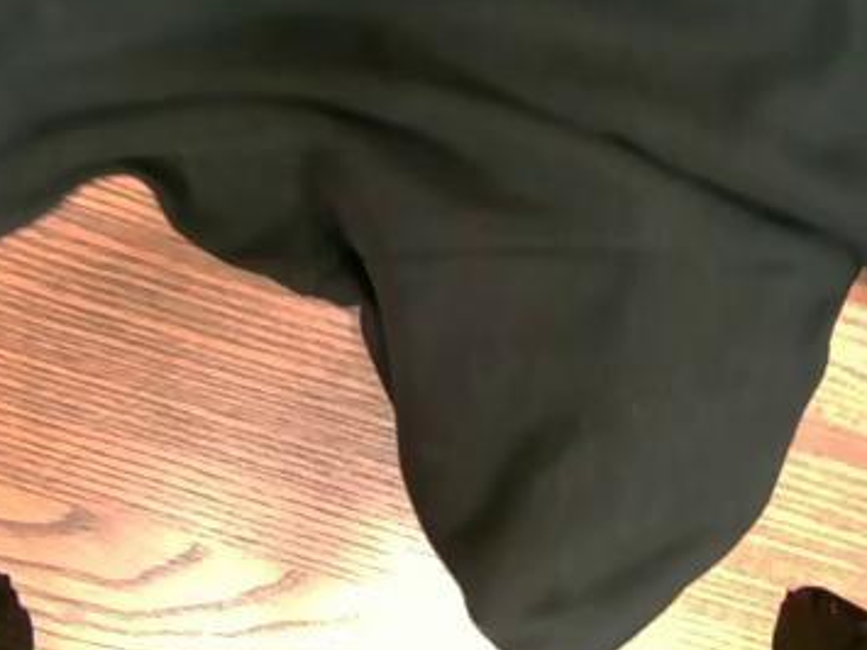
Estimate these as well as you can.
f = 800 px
Based on the hand-eye camera, up or down to aim at the black garment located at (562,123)? Up
If the hand keeps moving straight where it points, how far until the fingertips are level with the black garment, in inches? About 5.6 in
Would the gripper have to move left or right to meet the black garment? Right
